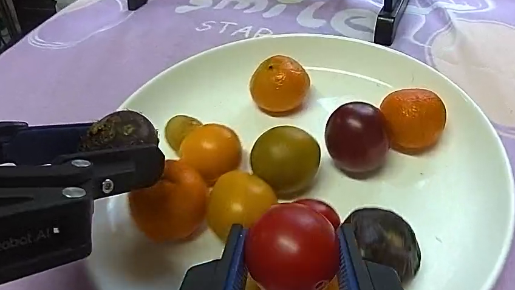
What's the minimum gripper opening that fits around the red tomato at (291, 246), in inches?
Just about 1.1 in.
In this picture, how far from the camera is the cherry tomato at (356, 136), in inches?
It's about 8.2 in away.
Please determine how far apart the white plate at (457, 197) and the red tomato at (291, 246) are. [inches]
My estimate is 5.7 in.
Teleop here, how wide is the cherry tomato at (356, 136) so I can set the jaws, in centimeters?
Looks like 3.5 cm.
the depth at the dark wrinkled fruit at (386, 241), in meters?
Roughly 0.162 m from the viewpoint.
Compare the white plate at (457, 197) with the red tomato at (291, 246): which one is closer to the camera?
The red tomato.
